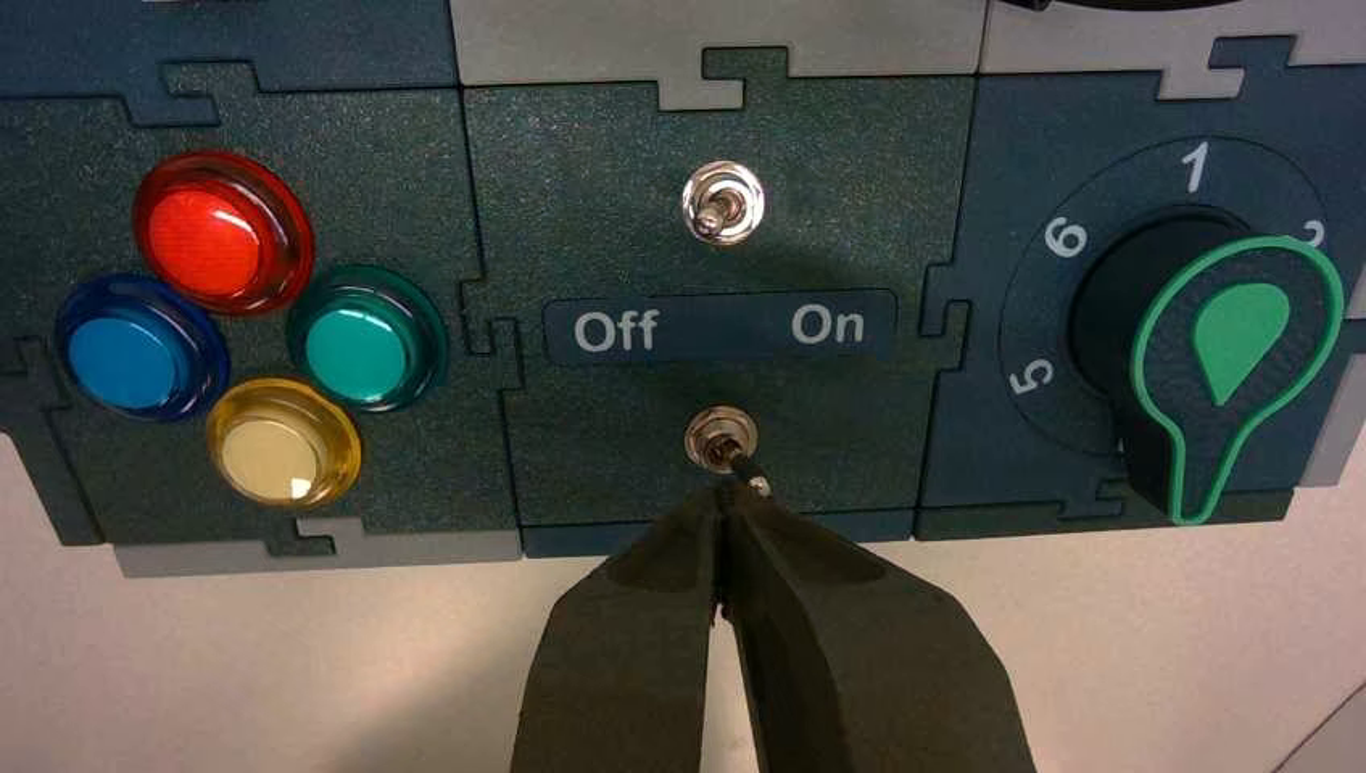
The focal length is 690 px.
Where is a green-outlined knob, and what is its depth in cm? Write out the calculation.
Pixel: (1207, 310)
Edges: (1119, 436), (1269, 236)
Apparent size = sqrt((1269 - 1119)^2 + (436 - 236)^2) = 250 px
Real size: about 5.1 cm
Distance from the camera = focal length * real size / apparent size = 690 * 5.1 / 250 = 14.1 cm
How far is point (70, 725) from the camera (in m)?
0.30
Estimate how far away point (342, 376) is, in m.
0.14
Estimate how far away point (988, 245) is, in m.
0.14
